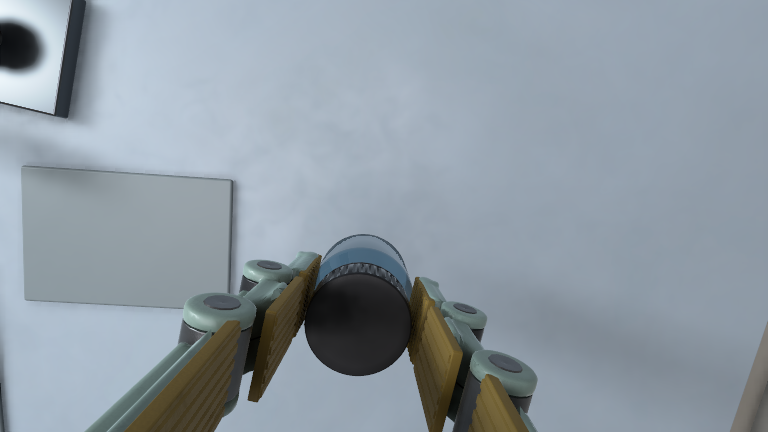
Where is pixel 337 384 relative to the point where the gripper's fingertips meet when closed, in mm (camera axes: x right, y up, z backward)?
(-33, -113, -169)

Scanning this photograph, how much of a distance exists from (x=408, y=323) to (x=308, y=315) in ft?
0.154

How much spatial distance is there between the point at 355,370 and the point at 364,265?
0.050 meters

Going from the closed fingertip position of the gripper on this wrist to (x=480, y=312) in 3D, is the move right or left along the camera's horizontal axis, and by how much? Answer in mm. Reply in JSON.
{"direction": "right", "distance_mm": 55}

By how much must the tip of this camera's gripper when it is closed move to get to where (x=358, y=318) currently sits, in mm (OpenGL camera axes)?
(-1, -2, 15)

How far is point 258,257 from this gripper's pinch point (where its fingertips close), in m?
0.186

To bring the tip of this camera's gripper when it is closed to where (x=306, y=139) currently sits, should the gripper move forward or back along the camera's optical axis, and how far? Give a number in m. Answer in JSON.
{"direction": "forward", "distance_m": 0.145}

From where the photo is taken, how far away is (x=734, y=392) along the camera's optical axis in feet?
1.241

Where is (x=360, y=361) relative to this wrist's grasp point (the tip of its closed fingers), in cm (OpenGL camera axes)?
(0.0, -2.3, 1.2)

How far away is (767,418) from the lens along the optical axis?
114.1 cm

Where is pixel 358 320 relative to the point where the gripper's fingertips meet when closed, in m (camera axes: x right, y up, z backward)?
(-0.001, -0.003, 0.015)

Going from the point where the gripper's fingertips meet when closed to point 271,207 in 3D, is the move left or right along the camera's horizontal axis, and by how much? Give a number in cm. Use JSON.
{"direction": "left", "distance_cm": 8.9}

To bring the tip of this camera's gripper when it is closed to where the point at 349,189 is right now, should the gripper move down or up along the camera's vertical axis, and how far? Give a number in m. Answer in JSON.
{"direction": "up", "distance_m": 0.070}

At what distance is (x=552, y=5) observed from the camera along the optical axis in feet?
1.100

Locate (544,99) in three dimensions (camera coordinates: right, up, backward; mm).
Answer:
(143, 104, -343)

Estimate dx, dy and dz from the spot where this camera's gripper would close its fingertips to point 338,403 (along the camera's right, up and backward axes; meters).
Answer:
(-0.032, -0.132, -0.171)

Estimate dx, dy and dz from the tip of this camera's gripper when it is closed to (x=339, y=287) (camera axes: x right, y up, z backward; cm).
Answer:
(-0.9, 1.3, 1.7)

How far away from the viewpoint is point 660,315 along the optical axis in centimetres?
36.8

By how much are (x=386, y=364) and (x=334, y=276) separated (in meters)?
0.049

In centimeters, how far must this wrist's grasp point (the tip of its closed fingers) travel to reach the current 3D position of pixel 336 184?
17.1
